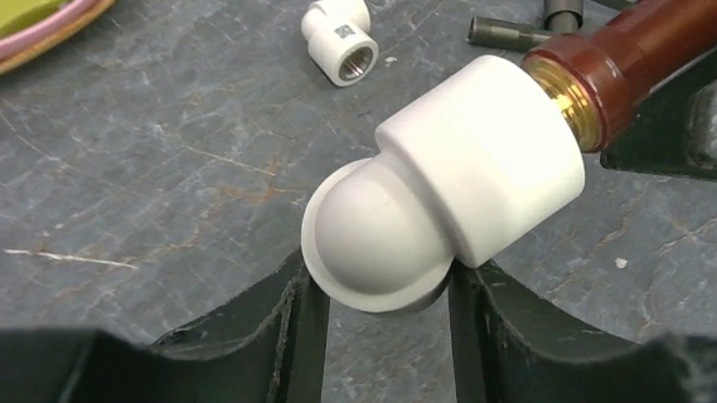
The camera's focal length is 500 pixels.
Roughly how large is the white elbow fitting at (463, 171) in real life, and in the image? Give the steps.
True size ≈ 6.3 cm
Edge pixels: (315, 278), (555, 105)
Size in the image = √((555 - 315)² + (278 - 105)²) = 296 px
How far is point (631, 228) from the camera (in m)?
0.309
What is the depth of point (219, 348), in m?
0.067
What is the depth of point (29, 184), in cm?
27.4
